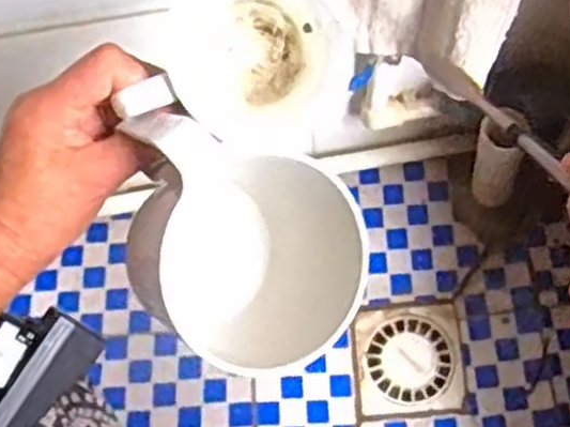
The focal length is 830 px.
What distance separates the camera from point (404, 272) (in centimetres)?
90.2

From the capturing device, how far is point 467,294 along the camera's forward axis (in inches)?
34.86

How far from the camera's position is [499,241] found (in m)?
0.887

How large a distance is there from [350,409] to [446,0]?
17.54 inches

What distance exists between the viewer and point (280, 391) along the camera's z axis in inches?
33.63

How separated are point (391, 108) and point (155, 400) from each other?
370mm

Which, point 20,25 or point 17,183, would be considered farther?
point 20,25

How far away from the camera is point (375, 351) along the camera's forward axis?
2.885 ft

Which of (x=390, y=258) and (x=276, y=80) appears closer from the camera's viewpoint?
(x=276, y=80)

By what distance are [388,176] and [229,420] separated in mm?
307

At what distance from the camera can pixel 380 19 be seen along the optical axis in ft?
2.117

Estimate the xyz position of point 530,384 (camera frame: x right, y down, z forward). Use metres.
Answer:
(0.248, 0.172, 0.834)

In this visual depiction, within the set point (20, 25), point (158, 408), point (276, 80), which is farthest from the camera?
point (158, 408)

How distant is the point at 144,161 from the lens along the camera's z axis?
1.349 feet

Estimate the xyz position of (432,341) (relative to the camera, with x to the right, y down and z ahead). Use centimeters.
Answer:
(15.6, 13.5, 87.6)

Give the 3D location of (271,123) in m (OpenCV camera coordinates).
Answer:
(-0.014, -0.095, 0.879)

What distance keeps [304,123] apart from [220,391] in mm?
287

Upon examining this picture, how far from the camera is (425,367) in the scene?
0.868m

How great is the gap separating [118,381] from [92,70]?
532 mm

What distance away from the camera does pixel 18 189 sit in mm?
387

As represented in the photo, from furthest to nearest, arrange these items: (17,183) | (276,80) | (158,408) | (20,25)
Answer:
(158,408) → (20,25) → (276,80) → (17,183)

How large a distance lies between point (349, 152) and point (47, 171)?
55.3cm

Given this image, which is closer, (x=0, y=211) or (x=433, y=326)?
(x=0, y=211)
